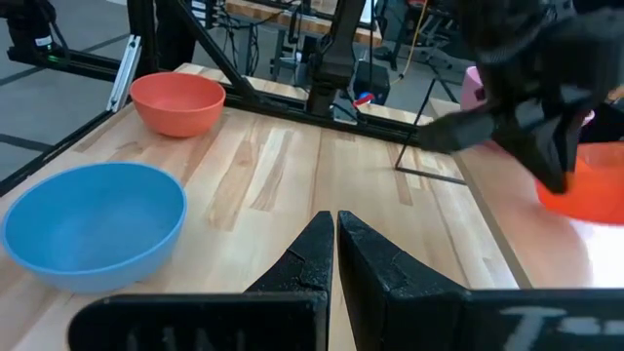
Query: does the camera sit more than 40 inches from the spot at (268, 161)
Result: no
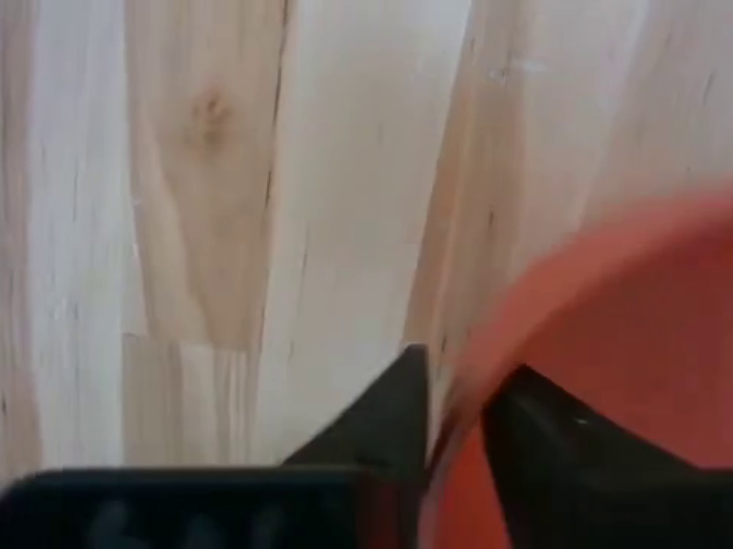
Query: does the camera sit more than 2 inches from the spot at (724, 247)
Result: yes
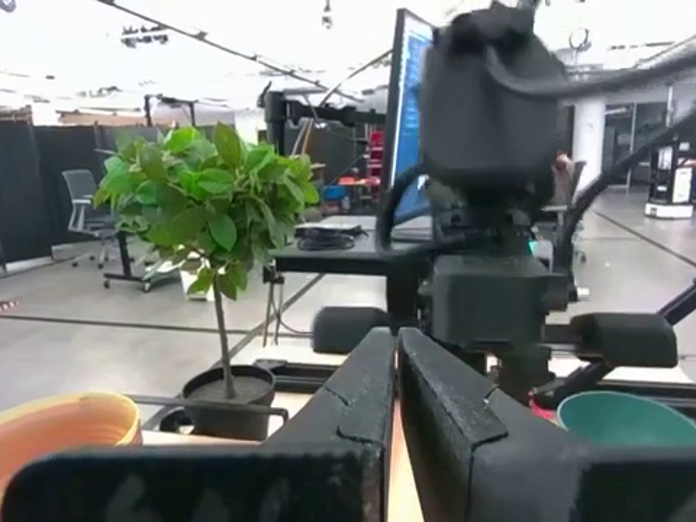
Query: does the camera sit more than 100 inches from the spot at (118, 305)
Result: yes
